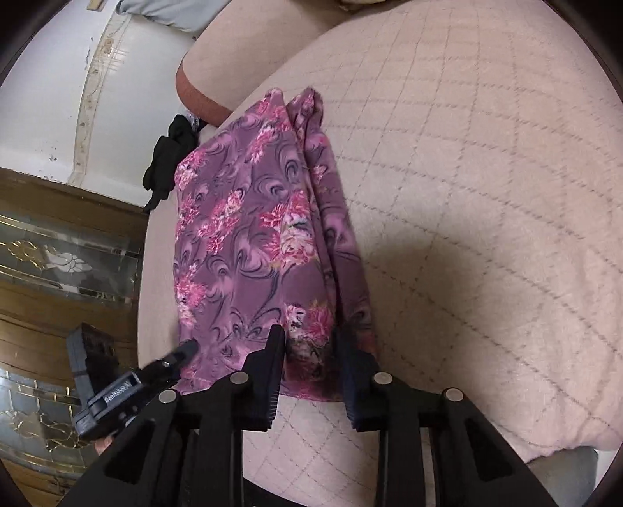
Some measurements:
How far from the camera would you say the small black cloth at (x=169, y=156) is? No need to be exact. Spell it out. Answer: fifty-nine centimetres
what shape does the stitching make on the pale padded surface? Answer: Diamond-like grid
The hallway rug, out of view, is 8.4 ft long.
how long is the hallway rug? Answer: The hallway rug is 8.4 ft long.
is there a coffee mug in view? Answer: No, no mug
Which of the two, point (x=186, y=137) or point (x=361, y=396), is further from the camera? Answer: point (x=186, y=137)
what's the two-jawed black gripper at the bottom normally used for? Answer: It's used to grasp and move objects.
